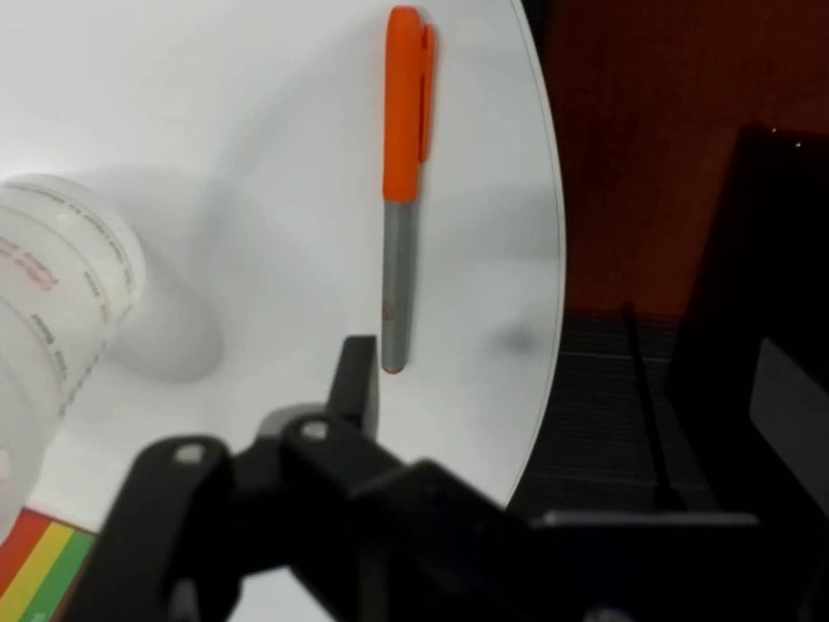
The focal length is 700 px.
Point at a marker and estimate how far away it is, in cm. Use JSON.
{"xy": [403, 155], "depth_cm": 24.3}
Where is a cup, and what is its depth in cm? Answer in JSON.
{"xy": [16, 270], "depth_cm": 19.5}
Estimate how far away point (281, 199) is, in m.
0.262
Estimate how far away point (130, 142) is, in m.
0.252
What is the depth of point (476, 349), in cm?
29.3
